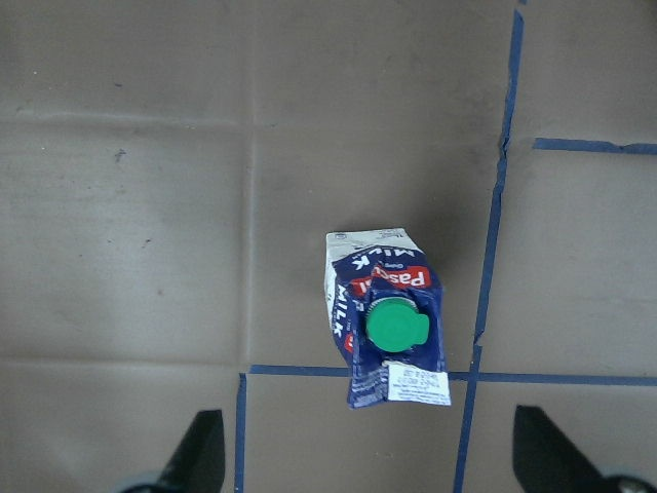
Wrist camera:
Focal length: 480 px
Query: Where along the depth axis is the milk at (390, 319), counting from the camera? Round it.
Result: 28 centimetres
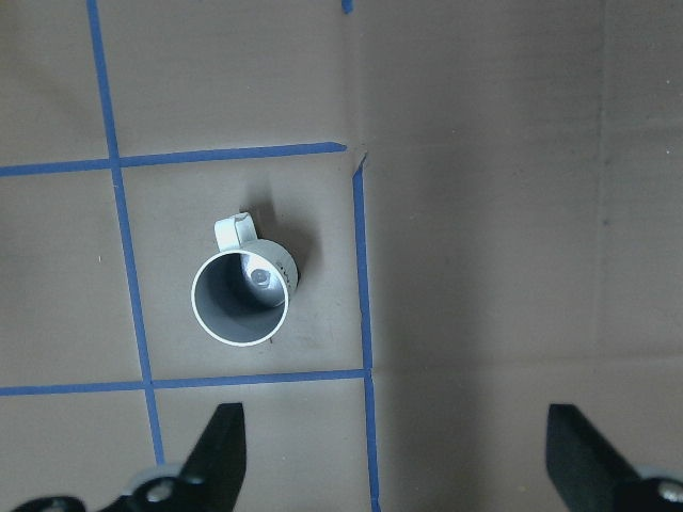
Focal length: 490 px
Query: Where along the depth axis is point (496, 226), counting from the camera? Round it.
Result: 50 centimetres
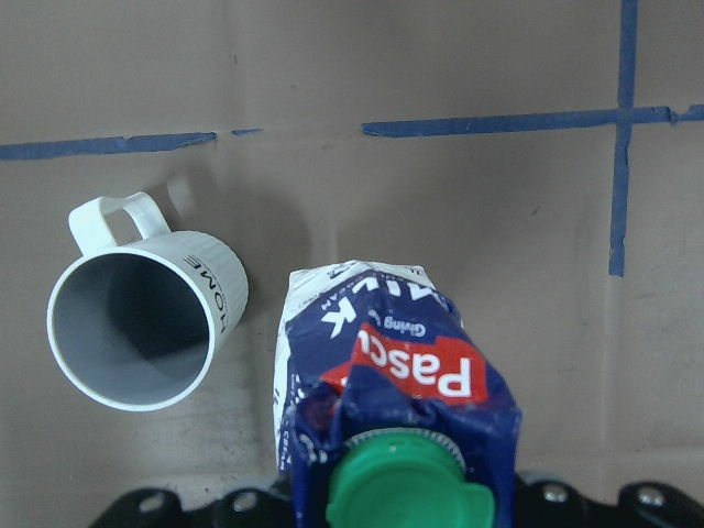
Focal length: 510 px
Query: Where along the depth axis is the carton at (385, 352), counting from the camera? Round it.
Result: 13 centimetres
